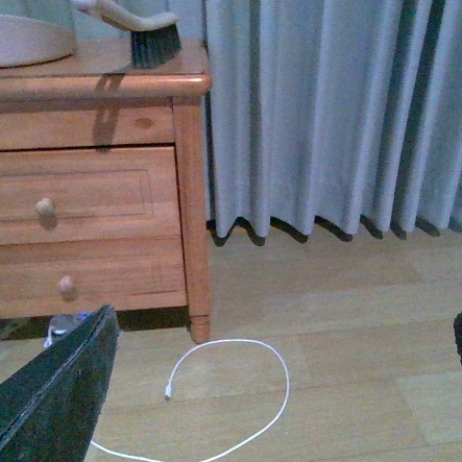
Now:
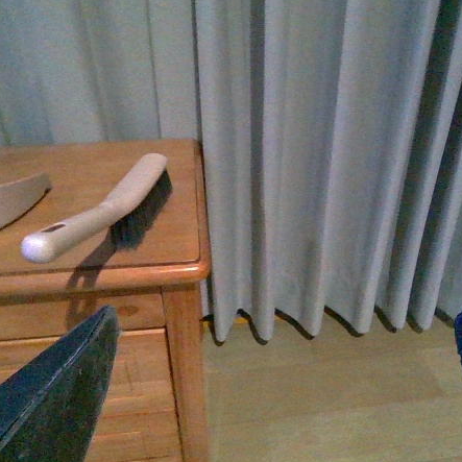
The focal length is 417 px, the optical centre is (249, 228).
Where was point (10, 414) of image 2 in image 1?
on the gripper
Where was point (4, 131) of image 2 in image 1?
hidden
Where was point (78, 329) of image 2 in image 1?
on the gripper
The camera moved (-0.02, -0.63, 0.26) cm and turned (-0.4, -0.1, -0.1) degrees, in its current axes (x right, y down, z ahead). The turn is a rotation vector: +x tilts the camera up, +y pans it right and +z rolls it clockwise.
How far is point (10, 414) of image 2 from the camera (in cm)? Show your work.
Match in image 1: it moves with the camera, so can't triangulate
Depth ~ 6.6 cm
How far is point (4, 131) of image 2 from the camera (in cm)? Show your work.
Match in image 1: hidden, so can't triangulate
Depth ~ 77.3 cm
